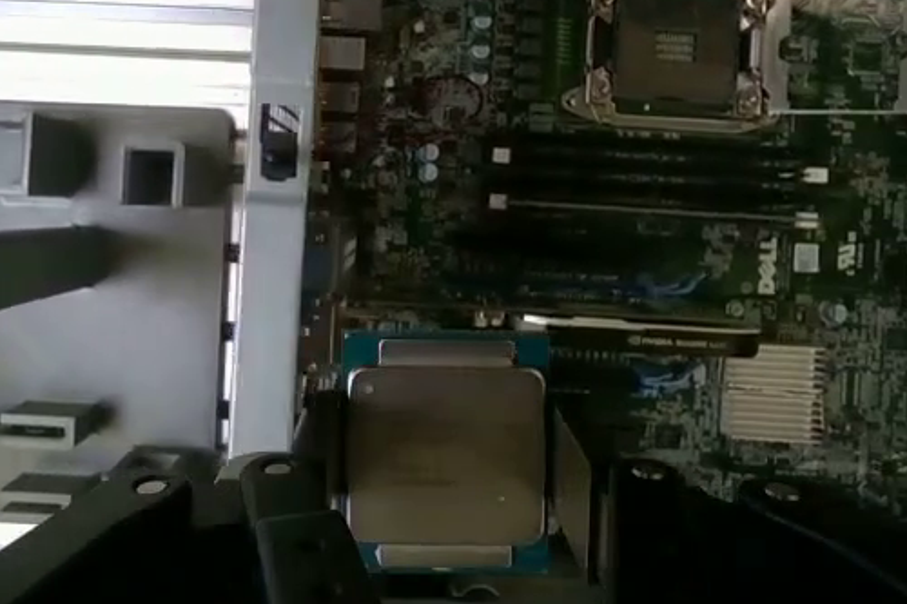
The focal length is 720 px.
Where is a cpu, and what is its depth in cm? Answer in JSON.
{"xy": [441, 452], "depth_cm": 15.4}
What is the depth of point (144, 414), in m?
0.355
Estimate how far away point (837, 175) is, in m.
0.336
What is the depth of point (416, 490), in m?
0.154
